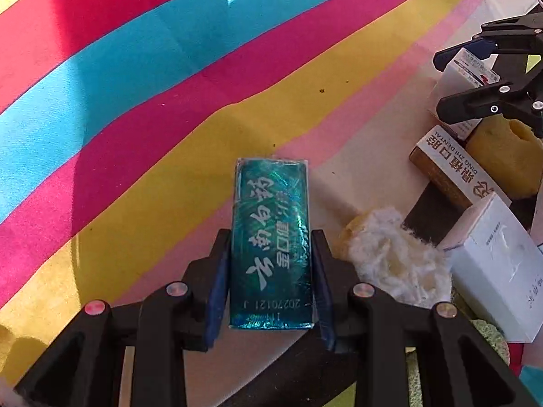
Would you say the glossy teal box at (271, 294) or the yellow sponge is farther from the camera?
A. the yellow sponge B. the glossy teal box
A. the yellow sponge
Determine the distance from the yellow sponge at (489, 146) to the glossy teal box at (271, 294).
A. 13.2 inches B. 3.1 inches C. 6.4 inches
C. 6.4 inches
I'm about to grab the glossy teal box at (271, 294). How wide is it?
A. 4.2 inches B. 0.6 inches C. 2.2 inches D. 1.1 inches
D. 1.1 inches
